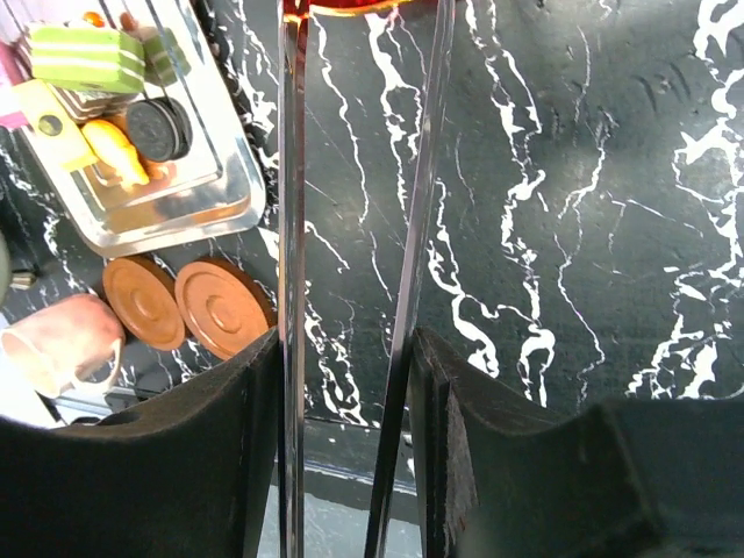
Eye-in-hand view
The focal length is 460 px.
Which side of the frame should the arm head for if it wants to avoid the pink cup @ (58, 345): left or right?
Right.
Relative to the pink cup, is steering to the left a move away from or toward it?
Toward.
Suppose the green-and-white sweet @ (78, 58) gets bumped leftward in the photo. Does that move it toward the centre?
No.
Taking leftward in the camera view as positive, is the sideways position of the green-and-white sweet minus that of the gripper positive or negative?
Positive.
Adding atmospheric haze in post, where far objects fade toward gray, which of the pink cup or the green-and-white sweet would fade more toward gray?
The pink cup.
